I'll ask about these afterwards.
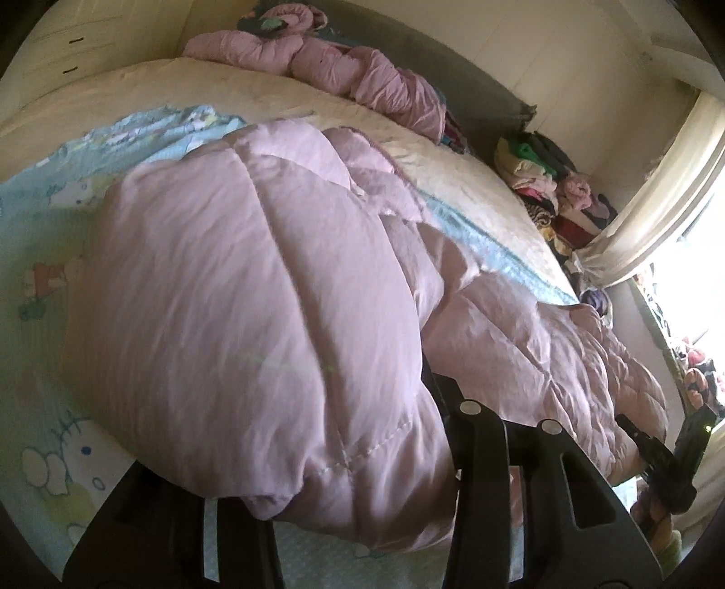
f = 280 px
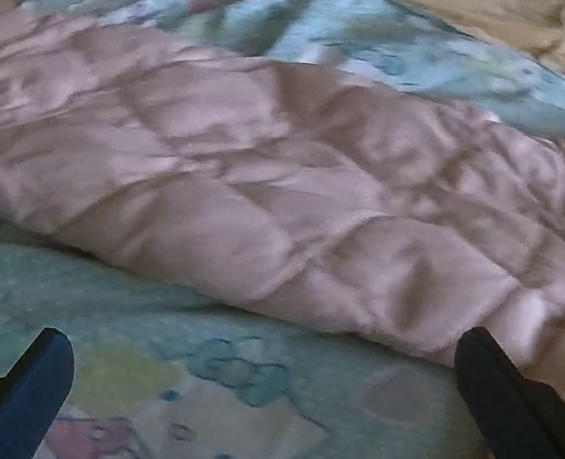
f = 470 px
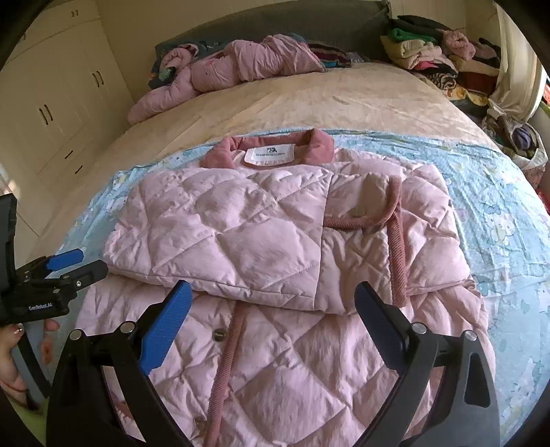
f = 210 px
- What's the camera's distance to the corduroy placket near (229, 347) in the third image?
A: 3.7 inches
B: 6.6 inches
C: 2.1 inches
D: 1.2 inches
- B: 6.6 inches
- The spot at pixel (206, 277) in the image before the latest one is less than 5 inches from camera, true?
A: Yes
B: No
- B: No
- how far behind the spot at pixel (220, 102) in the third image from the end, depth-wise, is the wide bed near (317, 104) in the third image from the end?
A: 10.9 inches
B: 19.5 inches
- A: 10.9 inches
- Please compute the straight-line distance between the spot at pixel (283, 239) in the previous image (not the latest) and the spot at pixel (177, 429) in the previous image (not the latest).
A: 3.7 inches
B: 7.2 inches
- A: 3.7 inches
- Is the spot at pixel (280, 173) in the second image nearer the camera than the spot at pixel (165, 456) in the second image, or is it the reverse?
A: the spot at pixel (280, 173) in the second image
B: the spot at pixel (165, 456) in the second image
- B: the spot at pixel (165, 456) in the second image
